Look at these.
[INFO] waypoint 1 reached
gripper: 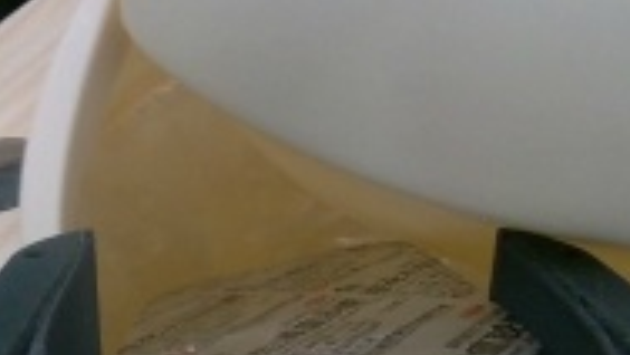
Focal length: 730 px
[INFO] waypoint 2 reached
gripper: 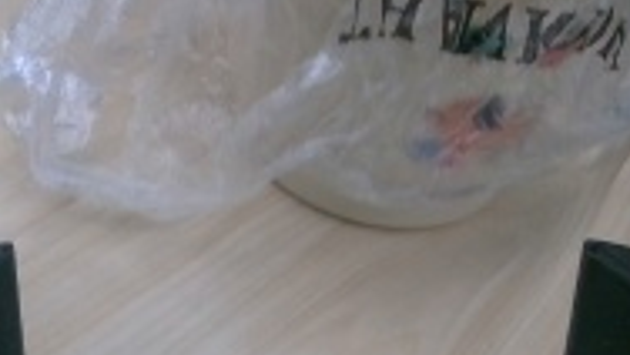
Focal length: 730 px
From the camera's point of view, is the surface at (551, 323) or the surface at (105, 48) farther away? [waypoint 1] Between the surface at (105, 48) and the surface at (551, 323), the one lying at greater depth is the surface at (105, 48).
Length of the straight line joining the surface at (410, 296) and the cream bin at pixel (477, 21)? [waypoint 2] The segment joining the surface at (410, 296) and the cream bin at pixel (477, 21) has a length of 11.0cm.
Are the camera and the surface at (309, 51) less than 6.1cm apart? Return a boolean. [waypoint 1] False
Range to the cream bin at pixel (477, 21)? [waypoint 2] Along the camera's viewing axis, the cream bin at pixel (477, 21) is 23.3cm out.
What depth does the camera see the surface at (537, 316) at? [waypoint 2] Looking through the camera, the surface at (537, 316) is about 29.7cm away.
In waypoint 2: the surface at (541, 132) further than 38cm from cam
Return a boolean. False
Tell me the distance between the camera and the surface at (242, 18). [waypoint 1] The scene depth at the surface at (242, 18) is 9.0cm.
